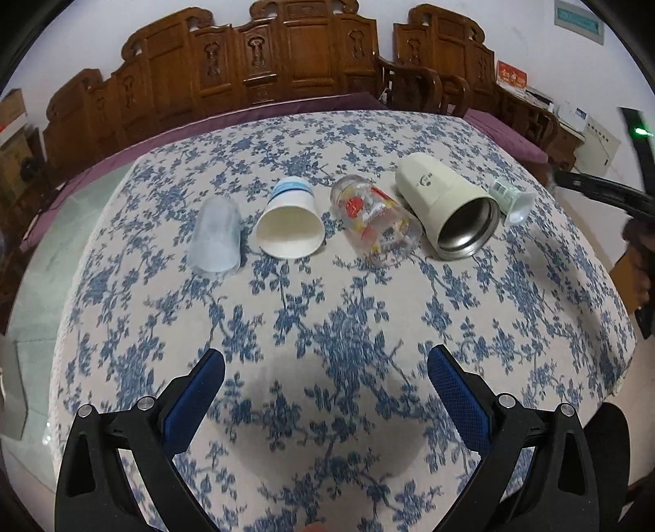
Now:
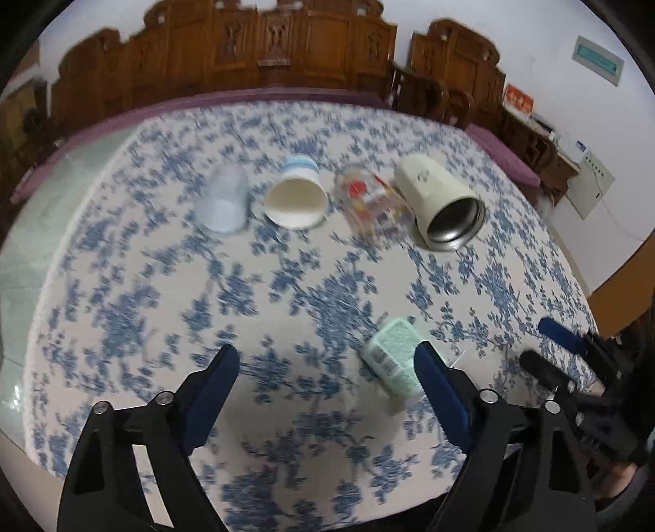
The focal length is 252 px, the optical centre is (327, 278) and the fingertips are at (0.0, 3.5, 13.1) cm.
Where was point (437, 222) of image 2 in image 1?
[447, 229]
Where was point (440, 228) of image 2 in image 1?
[452, 234]
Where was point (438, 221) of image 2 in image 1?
[449, 227]
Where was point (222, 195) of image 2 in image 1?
[212, 234]
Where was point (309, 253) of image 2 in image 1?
[312, 285]
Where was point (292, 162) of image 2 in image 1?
[281, 187]
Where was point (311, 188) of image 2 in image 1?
[302, 214]
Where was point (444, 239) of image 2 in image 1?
[458, 245]
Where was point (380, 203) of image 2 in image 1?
[382, 217]
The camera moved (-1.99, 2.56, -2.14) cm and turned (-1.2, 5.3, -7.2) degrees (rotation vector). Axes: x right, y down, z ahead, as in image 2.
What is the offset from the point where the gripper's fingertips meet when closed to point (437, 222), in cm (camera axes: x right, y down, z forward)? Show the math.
Match in image 1: (447, 229)
Lens distortion: too large to triangulate
Estimated depth ≈ 31.0 cm
Right of the camera ≈ 14.8 cm
Down from the camera ≈ -7.5 cm
Offset = (right, down, depth) - fingertips = (14.8, -7.5, 31.0) - (0.0, 3.5, 13.1) = (14.8, -11.0, 17.9) cm
Between the fingers? no
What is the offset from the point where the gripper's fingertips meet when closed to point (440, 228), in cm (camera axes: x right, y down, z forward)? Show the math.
Match in image 1: (452, 234)
Lens distortion: too large to triangulate
Estimated depth ≈ 31.0 cm
Right of the camera ≈ 15.2 cm
Down from the camera ≈ -6.7 cm
Offset = (right, down, depth) - fingertips = (15.2, -6.7, 31.0) - (0.0, 3.5, 13.1) = (15.2, -10.2, 17.9) cm
Between the fingers? no
